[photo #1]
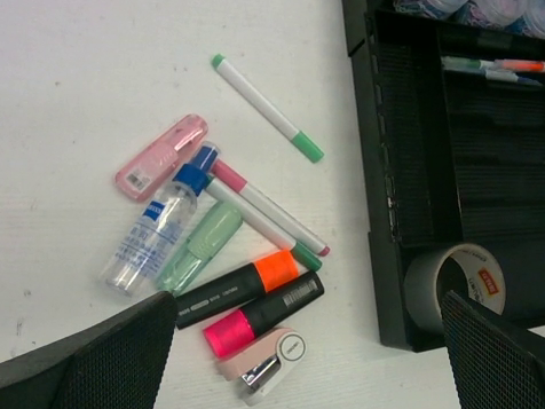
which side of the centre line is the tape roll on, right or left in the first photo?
right
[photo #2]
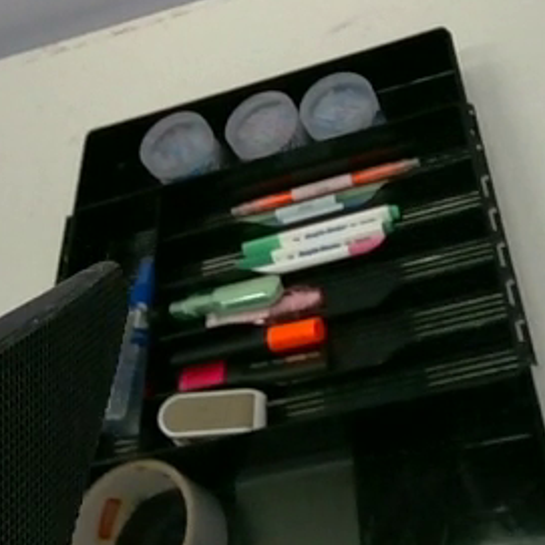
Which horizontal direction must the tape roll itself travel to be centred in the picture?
right
